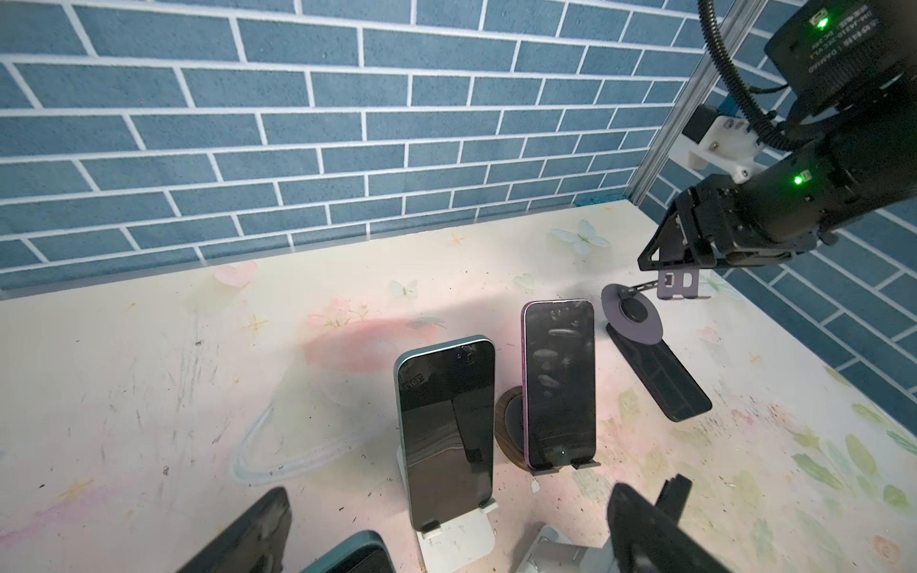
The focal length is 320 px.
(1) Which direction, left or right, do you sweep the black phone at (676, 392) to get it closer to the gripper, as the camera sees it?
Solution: Left.
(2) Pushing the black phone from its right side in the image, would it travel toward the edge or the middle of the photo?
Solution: The middle.
